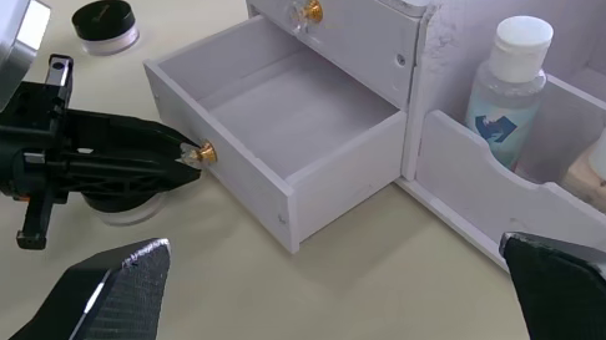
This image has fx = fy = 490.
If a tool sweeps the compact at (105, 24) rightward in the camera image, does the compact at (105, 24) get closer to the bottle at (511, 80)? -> Yes
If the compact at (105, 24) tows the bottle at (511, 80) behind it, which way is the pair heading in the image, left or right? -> Left
